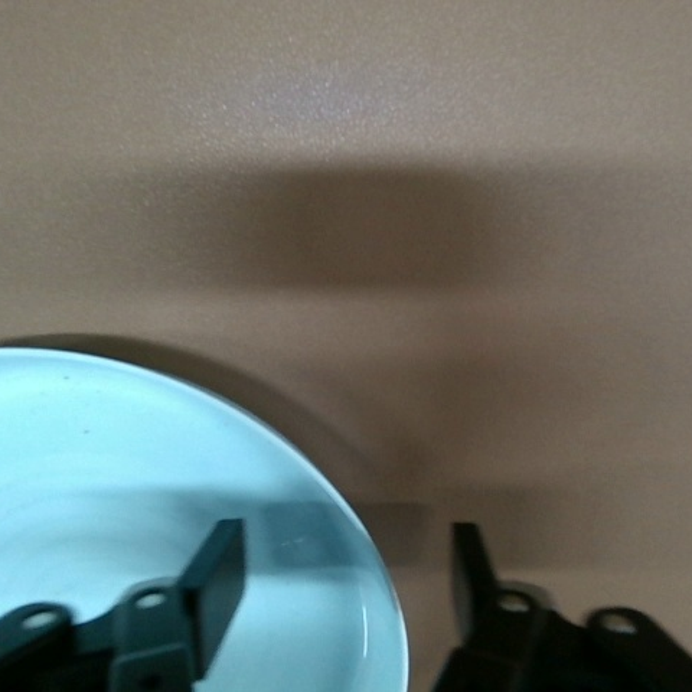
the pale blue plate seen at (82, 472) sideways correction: Left: 75 millimetres
